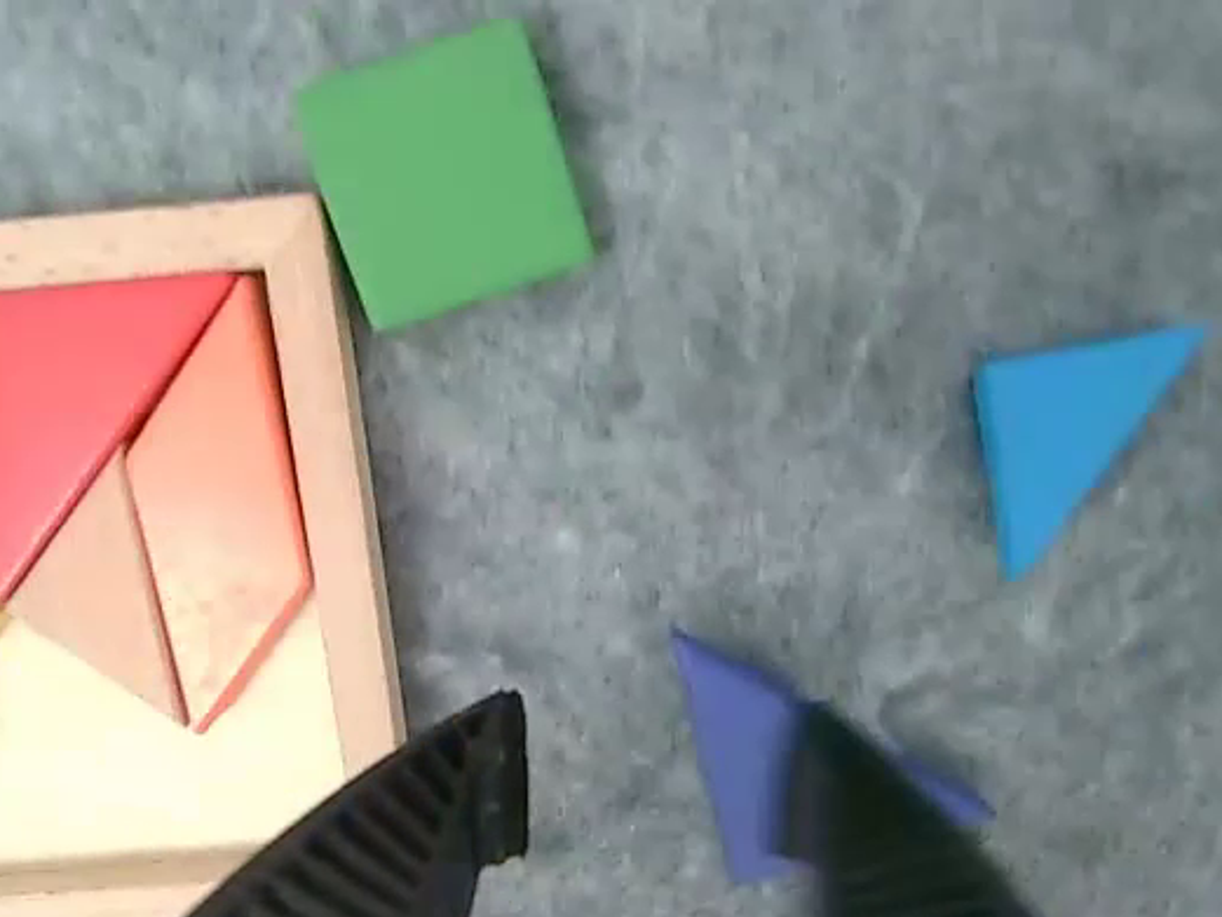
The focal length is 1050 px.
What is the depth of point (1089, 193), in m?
0.165
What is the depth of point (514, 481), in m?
0.176
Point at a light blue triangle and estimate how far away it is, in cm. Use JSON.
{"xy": [1066, 423], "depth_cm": 16.9}
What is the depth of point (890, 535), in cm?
18.0
